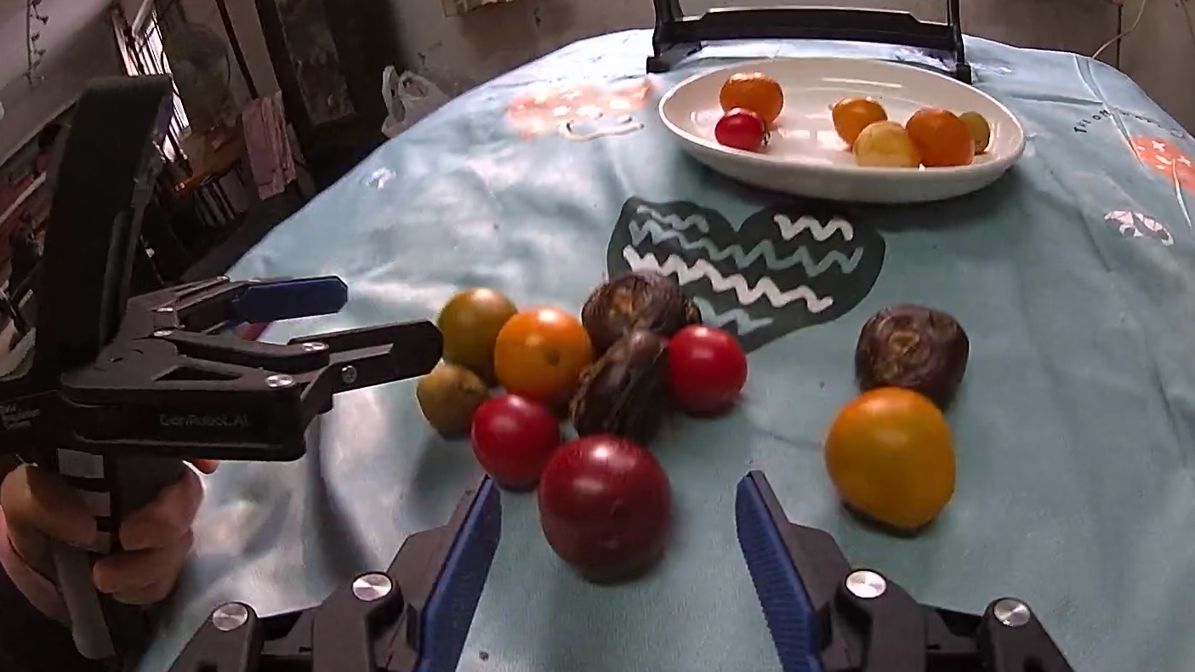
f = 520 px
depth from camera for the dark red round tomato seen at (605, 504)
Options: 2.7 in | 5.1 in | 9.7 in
5.1 in
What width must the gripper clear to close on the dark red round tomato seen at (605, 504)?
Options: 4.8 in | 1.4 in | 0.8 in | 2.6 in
1.4 in
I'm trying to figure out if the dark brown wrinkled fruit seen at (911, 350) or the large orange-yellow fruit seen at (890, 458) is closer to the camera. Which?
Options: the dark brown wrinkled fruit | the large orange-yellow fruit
the large orange-yellow fruit
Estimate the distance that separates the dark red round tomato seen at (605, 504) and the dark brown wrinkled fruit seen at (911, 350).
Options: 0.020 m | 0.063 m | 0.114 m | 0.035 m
0.114 m
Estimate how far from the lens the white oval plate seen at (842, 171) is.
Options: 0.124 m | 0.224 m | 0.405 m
0.224 m
